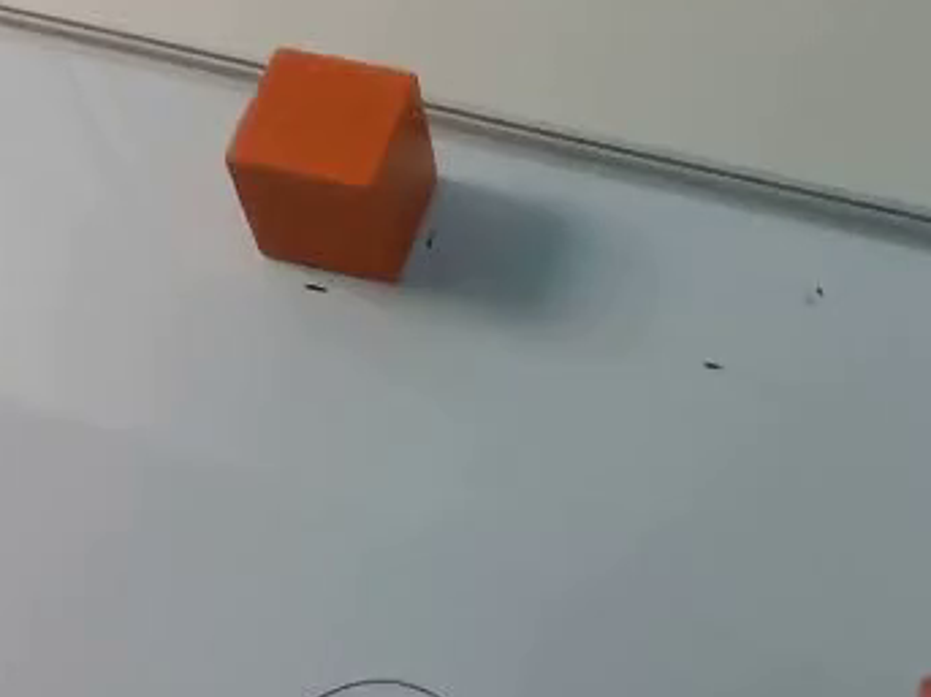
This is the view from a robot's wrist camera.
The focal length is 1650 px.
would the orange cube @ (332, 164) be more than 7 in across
no
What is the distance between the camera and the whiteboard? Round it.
about 21 in
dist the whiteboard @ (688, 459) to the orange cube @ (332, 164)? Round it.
about 6 in
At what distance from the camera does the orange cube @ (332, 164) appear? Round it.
about 20 in
